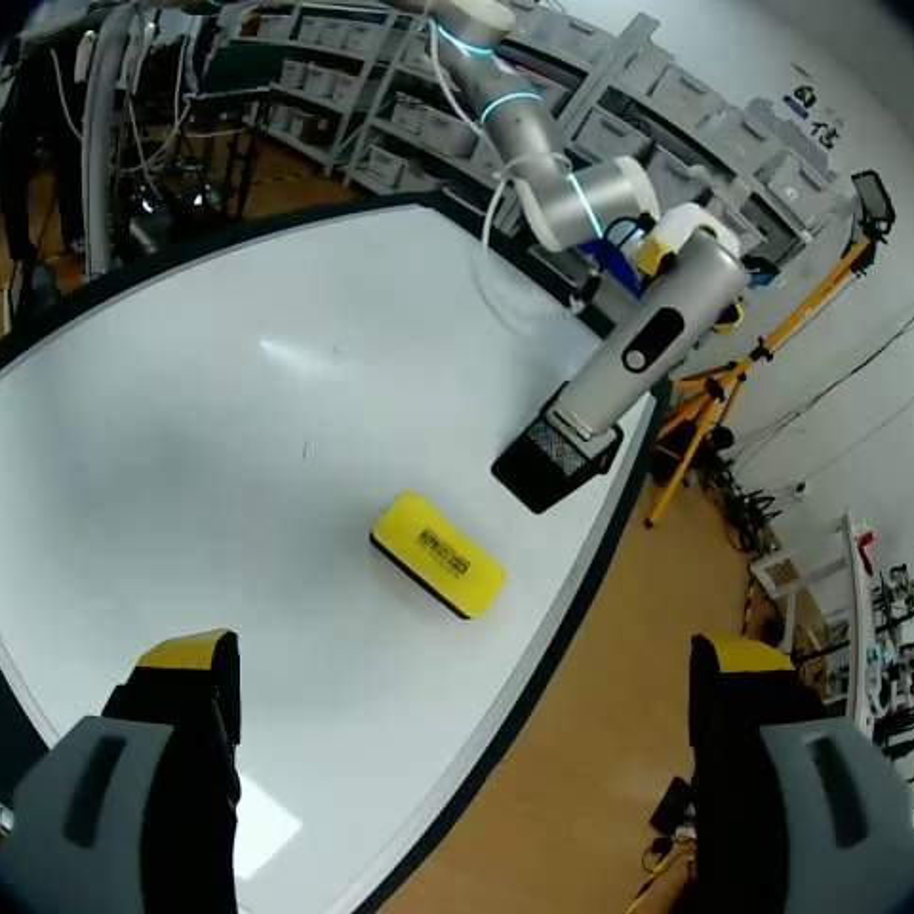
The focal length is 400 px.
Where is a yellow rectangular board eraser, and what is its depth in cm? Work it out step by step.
Position in the image: (461, 576)
Endpoints: (387, 512), (492, 603)
Size in the image = √((492 - 387)² + (603 - 512)²) = 139 px
Physical size ≈ 10.9 cm
Distance from the camera = focal length · physical size / size in the image = 400 · 10.9 / 139 = 31.4 cm
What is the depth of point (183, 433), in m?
0.281
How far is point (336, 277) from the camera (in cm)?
45.7
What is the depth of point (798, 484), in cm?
200.3
